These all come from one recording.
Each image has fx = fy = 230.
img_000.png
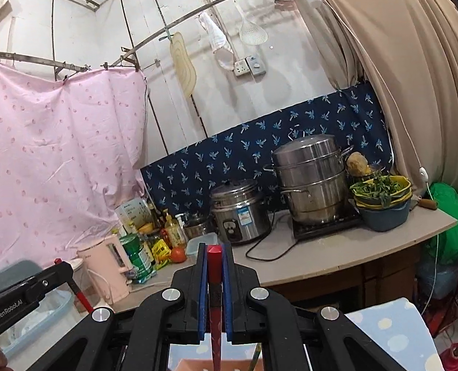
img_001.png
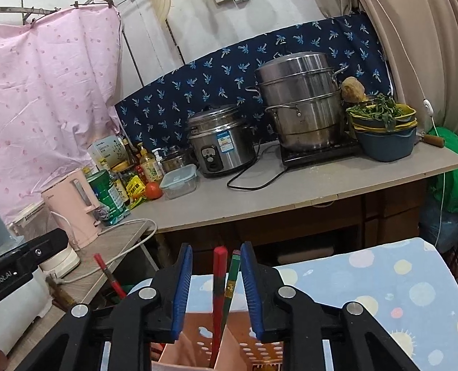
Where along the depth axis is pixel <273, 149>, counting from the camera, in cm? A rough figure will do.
about 103 cm
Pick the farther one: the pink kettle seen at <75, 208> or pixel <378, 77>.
pixel <378, 77>
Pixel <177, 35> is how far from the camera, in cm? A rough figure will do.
about 103 cm
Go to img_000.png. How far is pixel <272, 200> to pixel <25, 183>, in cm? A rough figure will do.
about 120 cm
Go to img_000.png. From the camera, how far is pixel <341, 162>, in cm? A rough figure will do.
about 79 cm
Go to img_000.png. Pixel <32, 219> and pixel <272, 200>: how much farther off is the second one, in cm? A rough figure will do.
about 64 cm
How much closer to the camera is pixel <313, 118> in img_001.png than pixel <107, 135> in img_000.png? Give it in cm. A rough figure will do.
42 cm
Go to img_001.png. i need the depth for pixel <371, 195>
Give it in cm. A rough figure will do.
about 63 cm
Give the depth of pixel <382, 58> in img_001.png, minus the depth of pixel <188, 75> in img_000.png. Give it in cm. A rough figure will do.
-31 cm
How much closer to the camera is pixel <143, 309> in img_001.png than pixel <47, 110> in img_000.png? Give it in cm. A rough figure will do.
69 cm
